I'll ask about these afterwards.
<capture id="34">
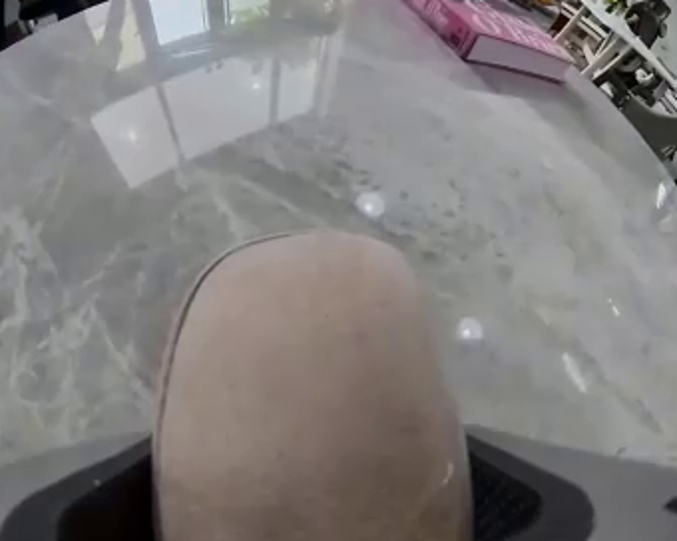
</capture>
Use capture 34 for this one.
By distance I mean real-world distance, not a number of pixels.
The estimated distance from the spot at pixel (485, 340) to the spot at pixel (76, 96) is twenty-eight centimetres.
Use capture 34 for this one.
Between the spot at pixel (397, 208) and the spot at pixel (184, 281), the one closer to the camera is the spot at pixel (184, 281).
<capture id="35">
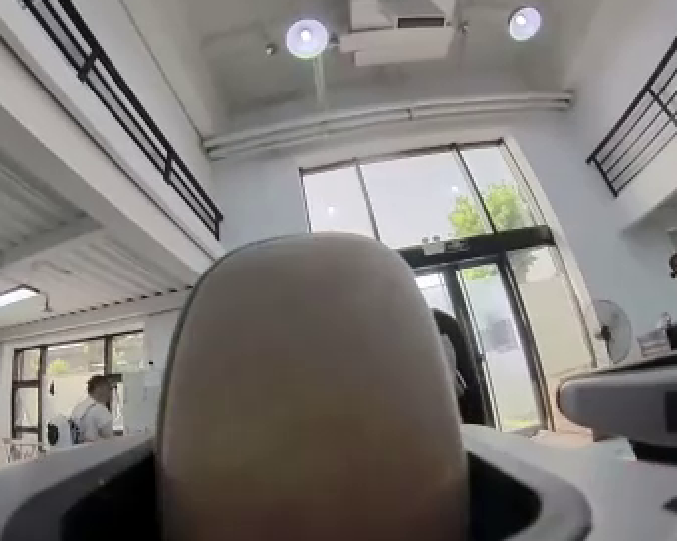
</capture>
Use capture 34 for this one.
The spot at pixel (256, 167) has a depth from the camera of fourteen centimetres.
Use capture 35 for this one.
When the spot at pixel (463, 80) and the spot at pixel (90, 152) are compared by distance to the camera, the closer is the spot at pixel (90, 152).
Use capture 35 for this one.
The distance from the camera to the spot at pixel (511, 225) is four hundred twenty centimetres.
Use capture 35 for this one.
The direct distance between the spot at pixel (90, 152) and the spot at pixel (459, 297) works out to four hundred four centimetres.
